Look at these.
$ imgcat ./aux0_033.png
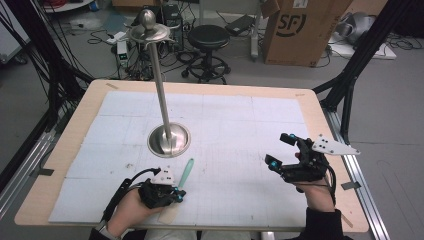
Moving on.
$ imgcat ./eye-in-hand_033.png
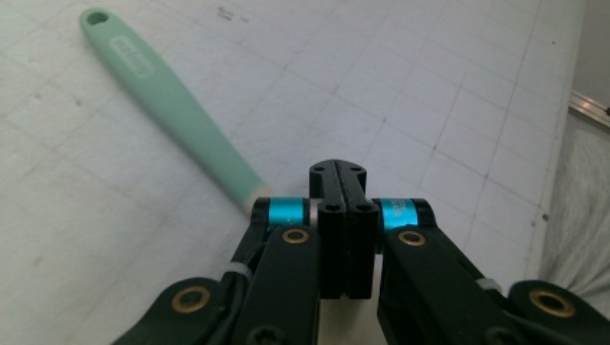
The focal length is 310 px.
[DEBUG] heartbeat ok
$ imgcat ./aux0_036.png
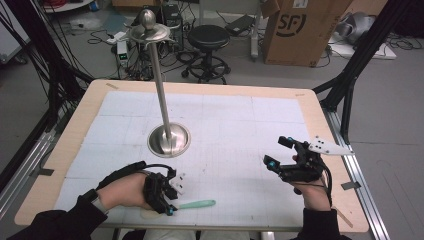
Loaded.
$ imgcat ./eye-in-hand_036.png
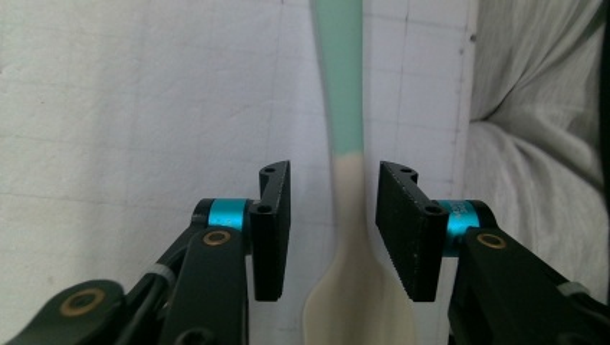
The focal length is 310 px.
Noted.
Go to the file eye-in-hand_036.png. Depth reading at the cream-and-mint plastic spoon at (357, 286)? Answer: I'd say 10.1 cm.
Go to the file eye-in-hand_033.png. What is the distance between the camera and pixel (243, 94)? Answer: I'd estimate 12.9 cm.
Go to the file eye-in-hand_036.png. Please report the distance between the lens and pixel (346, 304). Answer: It's 10.1 cm away.
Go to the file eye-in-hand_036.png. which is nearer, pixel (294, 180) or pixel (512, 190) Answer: Pixel (294, 180) sits closer.
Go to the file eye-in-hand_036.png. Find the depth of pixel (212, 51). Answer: Roughly 11.4 cm from the viewpoint.
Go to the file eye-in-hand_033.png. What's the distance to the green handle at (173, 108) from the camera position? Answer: Approximately 12.1 cm.
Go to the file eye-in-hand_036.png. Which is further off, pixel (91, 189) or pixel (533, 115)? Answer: Pixel (533, 115) is more distant.
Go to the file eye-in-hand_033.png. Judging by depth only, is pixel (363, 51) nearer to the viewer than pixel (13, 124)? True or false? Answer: False.
